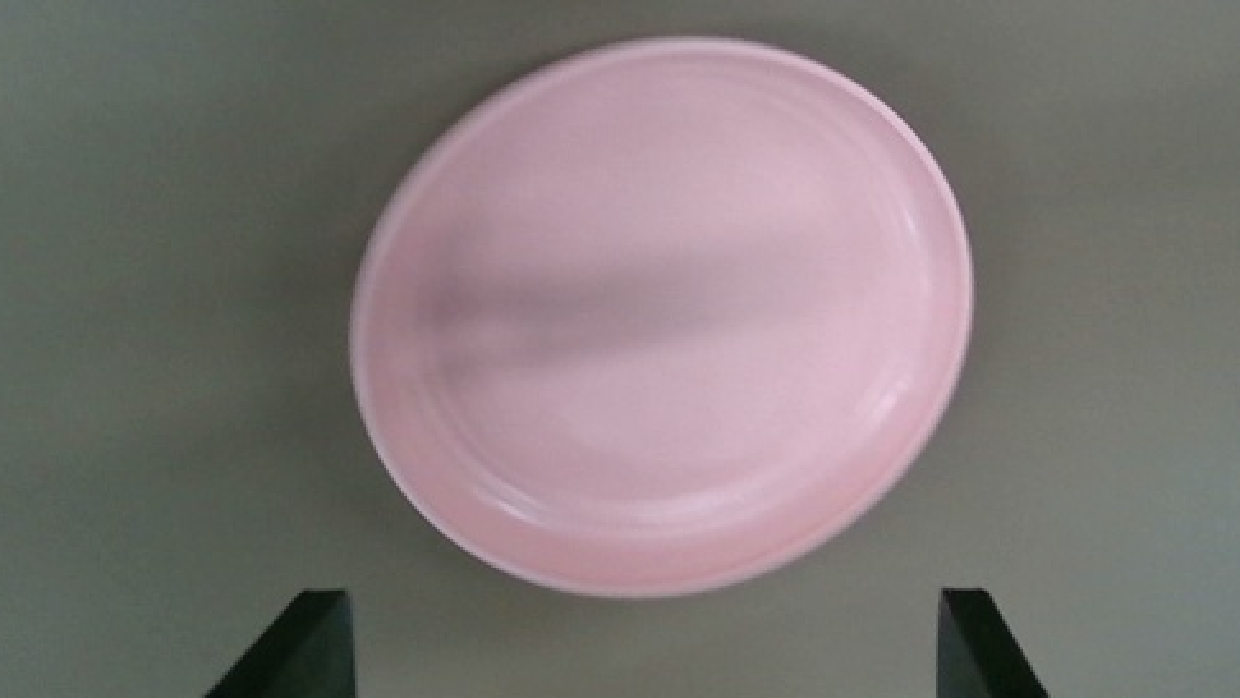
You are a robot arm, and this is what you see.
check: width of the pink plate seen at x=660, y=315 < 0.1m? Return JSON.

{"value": false}

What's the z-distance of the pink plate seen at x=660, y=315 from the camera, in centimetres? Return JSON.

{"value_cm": 33.2}

